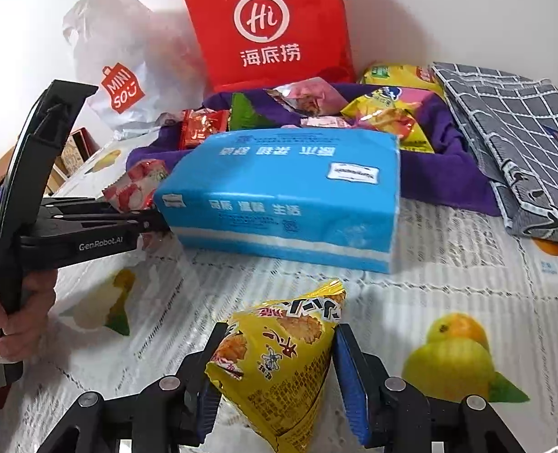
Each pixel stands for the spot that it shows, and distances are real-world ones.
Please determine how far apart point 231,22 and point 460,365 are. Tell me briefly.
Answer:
About 469 millimetres apart.
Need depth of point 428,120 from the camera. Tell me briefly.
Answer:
Depth: 231 millimetres.
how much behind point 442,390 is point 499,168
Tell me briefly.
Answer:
Approximately 68 millimetres.
